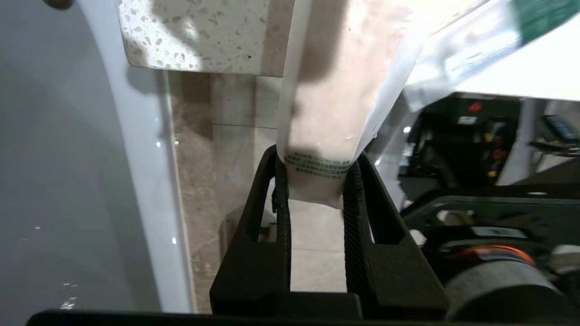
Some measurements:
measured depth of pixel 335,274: 44 in
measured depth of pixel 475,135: 33 in
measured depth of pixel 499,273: 9 in
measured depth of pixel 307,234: 39 in
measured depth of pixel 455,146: 35 in
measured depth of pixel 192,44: 6 in
